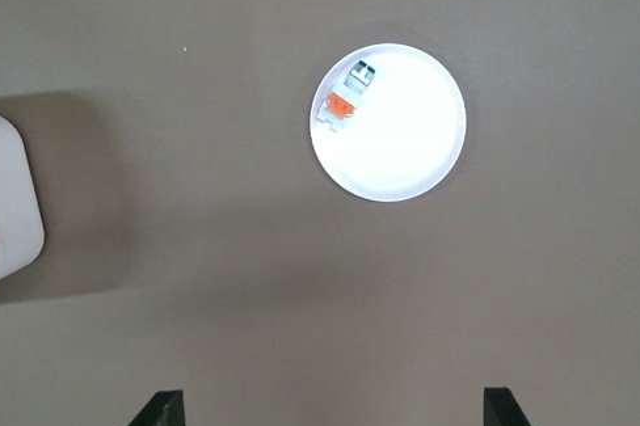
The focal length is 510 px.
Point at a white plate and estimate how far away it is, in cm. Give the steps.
Position in the image: (400, 143)
Edges: (387, 43), (387, 201)
Size in pixels = 201 - 43 = 158 px
Physical size ~ 18.5 cm
Depth = focal length * physical size / size in pixels = 510 * 18.5 / 158 = 59.7 cm
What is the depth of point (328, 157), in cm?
61.2
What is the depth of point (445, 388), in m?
0.67
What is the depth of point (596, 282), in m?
0.64
